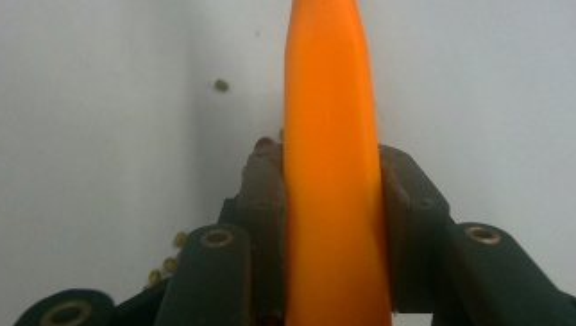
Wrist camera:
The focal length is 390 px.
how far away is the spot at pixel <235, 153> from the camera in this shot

153 millimetres.

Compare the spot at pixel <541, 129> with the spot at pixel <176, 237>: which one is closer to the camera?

The spot at pixel <176, 237>.

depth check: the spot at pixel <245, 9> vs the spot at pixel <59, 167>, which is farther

The spot at pixel <245, 9>.

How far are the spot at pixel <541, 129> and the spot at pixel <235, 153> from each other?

170 millimetres.

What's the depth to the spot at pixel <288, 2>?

188 millimetres.

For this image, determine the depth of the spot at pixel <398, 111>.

184 millimetres.

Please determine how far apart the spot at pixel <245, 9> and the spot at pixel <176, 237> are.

106 millimetres.

